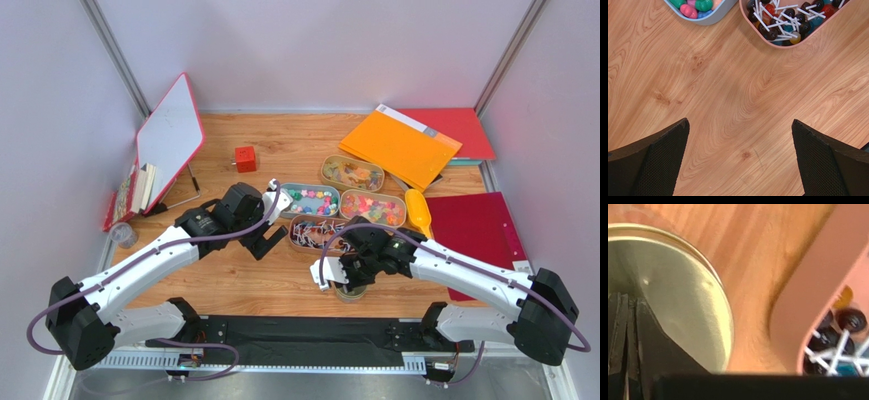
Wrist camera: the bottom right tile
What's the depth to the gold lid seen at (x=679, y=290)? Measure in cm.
15 cm
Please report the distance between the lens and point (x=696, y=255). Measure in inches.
6 in
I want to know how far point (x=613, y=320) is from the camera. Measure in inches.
4 in
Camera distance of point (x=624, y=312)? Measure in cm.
12 cm
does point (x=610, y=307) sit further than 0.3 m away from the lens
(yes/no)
No
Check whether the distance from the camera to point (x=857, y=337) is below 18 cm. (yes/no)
No
